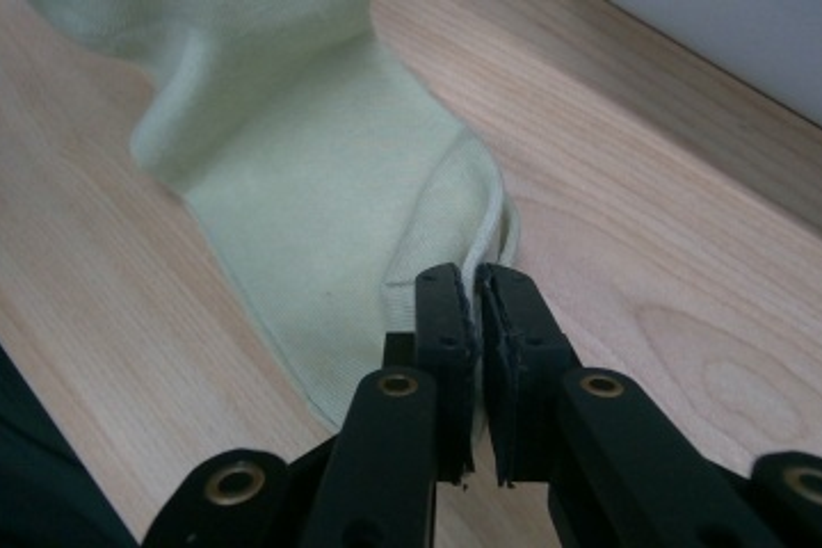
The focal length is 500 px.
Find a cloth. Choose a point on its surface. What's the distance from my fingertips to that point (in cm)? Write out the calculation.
Where the fingertips would meet: at (465, 302), depth ≈ 11.2 cm
Cloth: at (334, 179), depth ≈ 13.1 cm
Ahead = object depth − fingertip depth = 13.1 − 11.2 = 1.9 cm
Right of the fingertips ≈ -3.3 cm
Down from the fingertips ≈ -3.2 cm
Straight-line distance = √(ahead² + right² + down²) = √(1.9² + (-3.3)² + (-3.2)²) = 5.0 cm
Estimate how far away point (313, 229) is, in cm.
12.7
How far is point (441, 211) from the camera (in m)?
0.114
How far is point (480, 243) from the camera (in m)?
0.101
